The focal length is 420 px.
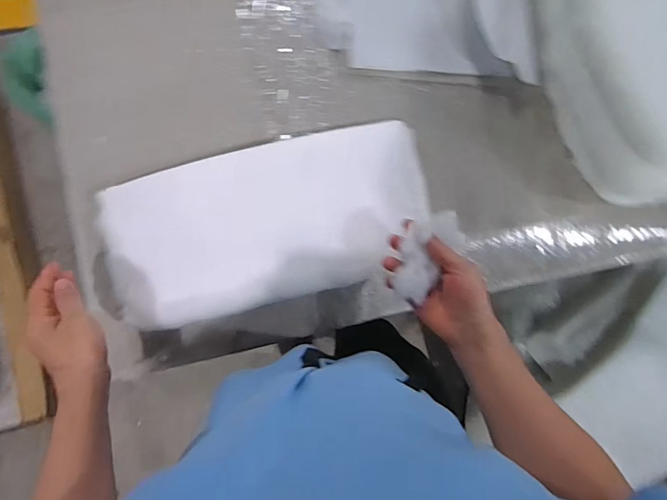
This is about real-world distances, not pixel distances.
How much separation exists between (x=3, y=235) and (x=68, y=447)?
110.2cm

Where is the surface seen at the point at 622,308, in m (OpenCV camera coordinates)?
(0.695, 0.140, 1.001)

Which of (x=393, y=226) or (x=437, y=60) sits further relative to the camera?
(x=437, y=60)

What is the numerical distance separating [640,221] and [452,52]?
0.426 meters

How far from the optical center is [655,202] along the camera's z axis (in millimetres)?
683

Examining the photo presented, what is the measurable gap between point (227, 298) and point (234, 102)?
31.0cm

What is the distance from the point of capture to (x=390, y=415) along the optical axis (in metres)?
0.338

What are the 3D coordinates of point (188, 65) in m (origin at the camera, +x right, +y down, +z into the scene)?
(-0.222, -0.283, 0.637)

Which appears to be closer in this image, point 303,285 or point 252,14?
point 303,285

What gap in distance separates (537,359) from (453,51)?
2.762 feet

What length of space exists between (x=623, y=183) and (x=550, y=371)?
67.0 centimetres

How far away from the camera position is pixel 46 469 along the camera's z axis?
0.397 m

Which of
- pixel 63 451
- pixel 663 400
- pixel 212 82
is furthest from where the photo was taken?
pixel 663 400

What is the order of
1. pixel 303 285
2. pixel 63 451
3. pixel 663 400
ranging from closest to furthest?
pixel 63 451 → pixel 303 285 → pixel 663 400

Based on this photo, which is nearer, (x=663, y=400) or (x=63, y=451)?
(x=63, y=451)

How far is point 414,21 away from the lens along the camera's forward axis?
694mm

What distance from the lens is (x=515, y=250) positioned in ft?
2.232

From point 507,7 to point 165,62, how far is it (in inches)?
21.28

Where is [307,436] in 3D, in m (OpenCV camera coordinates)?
(-0.019, 0.132, 0.293)

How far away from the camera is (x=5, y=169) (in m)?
1.265

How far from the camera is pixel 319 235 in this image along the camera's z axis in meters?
0.565

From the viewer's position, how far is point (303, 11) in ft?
2.201

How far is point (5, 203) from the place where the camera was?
123.0cm
